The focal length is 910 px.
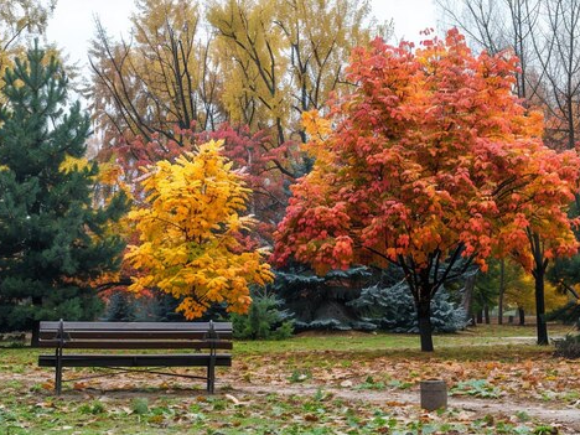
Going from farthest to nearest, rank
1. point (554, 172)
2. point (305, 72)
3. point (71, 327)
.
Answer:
point (305, 72)
point (554, 172)
point (71, 327)

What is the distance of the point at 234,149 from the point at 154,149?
3.92m

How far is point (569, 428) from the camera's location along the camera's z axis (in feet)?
23.7

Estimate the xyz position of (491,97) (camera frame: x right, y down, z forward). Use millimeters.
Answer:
(4079, -2435, 18358)

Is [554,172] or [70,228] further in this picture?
[70,228]

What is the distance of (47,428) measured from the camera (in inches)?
305

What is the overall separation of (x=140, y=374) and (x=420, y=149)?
7049mm

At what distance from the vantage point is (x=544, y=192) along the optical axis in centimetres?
1720

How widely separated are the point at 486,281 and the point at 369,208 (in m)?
25.3

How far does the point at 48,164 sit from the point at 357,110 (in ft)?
34.2

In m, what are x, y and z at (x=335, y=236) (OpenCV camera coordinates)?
(0.89, 0.37, 17.95)

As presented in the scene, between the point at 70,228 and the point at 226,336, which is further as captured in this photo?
the point at 70,228

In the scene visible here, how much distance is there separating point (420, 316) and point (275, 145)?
68.3 ft

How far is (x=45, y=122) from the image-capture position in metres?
24.9

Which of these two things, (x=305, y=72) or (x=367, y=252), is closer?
(x=367, y=252)

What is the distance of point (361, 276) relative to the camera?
1222 inches

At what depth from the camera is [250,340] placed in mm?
26542

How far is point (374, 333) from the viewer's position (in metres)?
30.2

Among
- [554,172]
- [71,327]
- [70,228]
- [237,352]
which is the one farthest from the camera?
[70,228]

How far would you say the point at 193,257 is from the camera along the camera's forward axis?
72.1 ft

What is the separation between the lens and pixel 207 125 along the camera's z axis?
42.2 metres

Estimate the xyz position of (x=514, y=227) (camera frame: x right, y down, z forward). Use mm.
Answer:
(4184, 184, 16857)

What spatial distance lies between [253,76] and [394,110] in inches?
772
